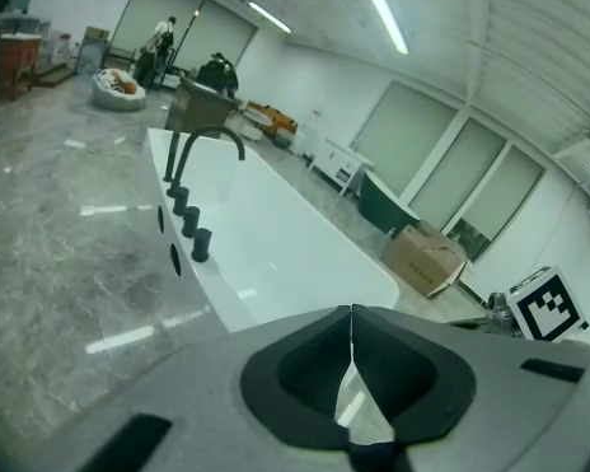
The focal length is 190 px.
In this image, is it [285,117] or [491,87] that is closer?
[491,87]

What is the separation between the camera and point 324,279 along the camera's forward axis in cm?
104.2

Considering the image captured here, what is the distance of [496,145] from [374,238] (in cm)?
276.6

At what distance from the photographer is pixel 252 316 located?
1.521ft

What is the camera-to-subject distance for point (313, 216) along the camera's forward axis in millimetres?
1075

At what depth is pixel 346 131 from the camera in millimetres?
3617

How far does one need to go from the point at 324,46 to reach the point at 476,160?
430.9cm

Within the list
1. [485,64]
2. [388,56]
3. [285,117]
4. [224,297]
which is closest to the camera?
[224,297]

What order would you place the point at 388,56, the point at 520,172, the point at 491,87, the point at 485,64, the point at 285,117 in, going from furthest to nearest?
the point at 285,117 > the point at 388,56 > the point at 520,172 > the point at 491,87 > the point at 485,64

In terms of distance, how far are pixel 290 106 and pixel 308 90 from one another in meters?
0.633

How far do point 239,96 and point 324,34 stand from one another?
114.21 inches

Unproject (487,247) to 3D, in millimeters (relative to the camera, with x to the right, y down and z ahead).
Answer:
(3237, 309, 2277)

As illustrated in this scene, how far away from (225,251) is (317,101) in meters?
4.374

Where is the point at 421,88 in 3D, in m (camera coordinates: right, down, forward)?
(2.273, -2.821, 2.477)

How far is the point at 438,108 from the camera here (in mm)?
2403

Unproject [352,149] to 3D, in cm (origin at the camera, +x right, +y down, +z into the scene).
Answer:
(116.5, -182.4, 364.4)

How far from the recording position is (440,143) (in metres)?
2.523

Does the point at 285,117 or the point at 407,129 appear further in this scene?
the point at 285,117

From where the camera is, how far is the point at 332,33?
108.92 inches

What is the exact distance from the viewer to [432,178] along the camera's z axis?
9.080 ft

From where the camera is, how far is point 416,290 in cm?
189.4

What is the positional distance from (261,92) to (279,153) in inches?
115.47

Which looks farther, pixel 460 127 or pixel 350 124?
pixel 350 124
